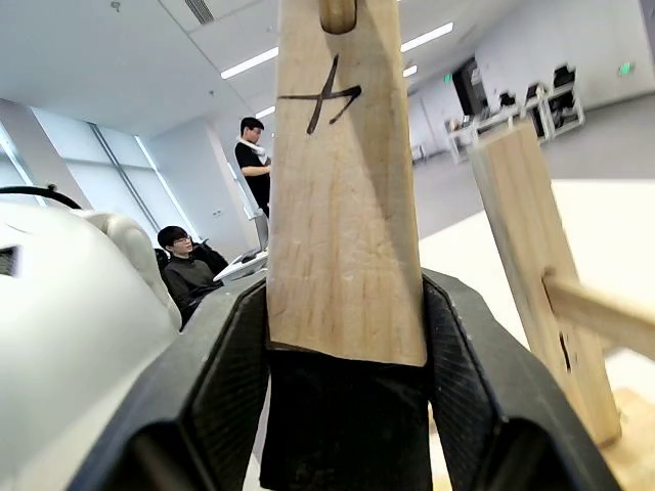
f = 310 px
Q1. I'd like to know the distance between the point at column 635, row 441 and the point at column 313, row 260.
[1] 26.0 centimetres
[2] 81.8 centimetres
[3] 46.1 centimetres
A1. 1

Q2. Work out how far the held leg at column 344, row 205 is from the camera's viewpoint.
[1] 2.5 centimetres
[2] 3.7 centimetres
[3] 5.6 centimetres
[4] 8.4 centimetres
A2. 4

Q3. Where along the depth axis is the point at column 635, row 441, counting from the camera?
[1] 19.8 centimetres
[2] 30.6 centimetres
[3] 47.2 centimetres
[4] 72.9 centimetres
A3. 1

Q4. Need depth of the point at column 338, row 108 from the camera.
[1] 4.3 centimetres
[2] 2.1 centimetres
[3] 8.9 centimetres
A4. 3

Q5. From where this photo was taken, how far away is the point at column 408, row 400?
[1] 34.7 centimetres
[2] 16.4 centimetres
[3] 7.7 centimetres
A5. 3

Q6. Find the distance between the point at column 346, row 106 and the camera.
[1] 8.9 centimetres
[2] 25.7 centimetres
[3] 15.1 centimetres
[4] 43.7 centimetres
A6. 1

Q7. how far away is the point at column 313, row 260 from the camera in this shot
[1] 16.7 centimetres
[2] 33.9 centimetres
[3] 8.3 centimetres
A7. 3

